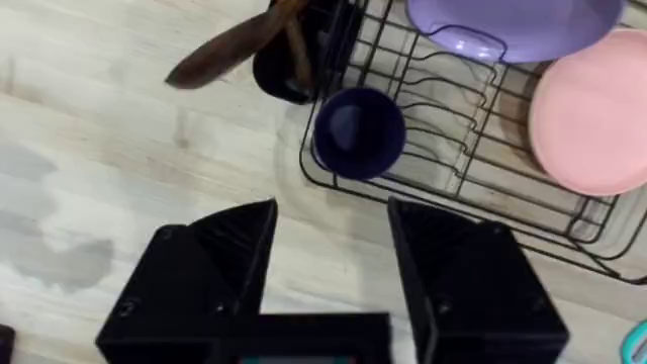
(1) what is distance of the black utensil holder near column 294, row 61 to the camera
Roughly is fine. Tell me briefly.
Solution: It's 34 centimetres away.
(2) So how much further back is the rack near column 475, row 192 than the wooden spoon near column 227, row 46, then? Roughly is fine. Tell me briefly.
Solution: About 26 centimetres.
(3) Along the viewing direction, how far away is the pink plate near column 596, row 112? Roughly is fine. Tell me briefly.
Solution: I'd say 42 centimetres.
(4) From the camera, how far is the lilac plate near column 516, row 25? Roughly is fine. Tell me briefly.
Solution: It's roughly 37 centimetres from the lens.
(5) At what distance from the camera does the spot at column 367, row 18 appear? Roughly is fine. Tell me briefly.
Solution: About 41 centimetres.
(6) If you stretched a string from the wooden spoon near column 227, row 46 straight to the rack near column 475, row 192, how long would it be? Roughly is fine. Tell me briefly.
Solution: My estimate is 36 centimetres.
